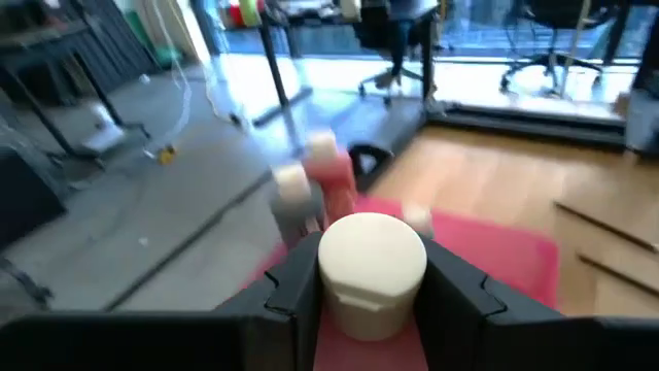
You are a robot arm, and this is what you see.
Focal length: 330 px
> Depth to pixel (x=79, y=217), please. A rough figure will do.
2.1 m
> I'm wondering how far pixel (x=195, y=239) is from pixel (x=229, y=217). A rough figure will do.
0.2 m
> Estimate how far from the lens pixel (x=229, y=217) is. A rough figure will do.
1.9 m
> From the viewpoint of this shot, is pixel (x=397, y=284) under 0.19 m away? Write 1 for yes and 0 for no.
1
> the camera and pixel (x=636, y=251) more than 0.17 m apart? Write 1 for yes and 0 for no.
1
